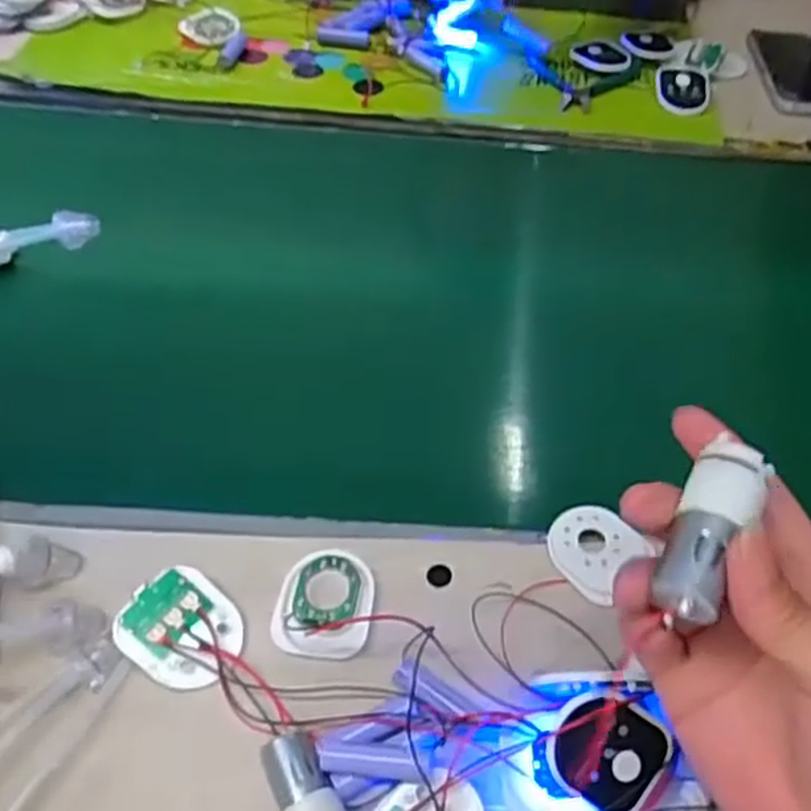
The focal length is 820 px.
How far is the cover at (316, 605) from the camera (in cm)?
42.4
